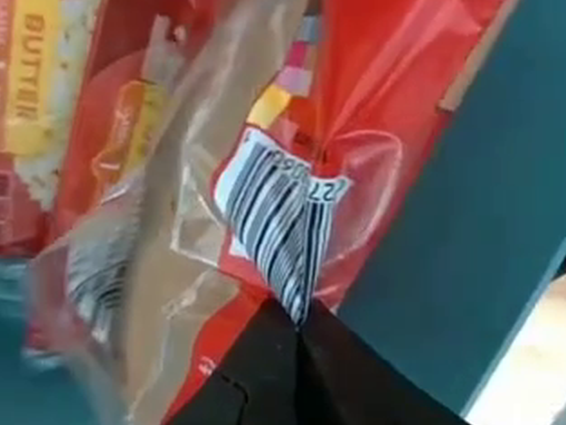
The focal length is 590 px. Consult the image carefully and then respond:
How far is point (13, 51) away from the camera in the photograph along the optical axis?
0.634ft

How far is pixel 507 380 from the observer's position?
1.155ft

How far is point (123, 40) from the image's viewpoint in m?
0.200

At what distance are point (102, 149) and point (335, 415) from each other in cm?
16.4

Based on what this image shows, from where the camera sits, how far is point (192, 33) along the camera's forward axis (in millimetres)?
201

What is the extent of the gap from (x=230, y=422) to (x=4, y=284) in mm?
204

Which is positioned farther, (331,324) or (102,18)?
(102,18)

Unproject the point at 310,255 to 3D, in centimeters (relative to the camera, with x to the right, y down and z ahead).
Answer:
(0.4, 0.7, 10.0)

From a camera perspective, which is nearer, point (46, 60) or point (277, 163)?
point (277, 163)

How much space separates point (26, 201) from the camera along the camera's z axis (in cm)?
21.9

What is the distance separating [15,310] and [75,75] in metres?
0.105

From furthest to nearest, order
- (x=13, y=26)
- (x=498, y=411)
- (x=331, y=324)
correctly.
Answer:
1. (x=498, y=411)
2. (x=13, y=26)
3. (x=331, y=324)

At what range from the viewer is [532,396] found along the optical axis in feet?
1.190

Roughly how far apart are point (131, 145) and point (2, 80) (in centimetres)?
5.0

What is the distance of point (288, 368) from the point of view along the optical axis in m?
0.077

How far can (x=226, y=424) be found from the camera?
0.061 m

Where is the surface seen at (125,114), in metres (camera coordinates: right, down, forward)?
(-0.057, -0.035, 0.207)
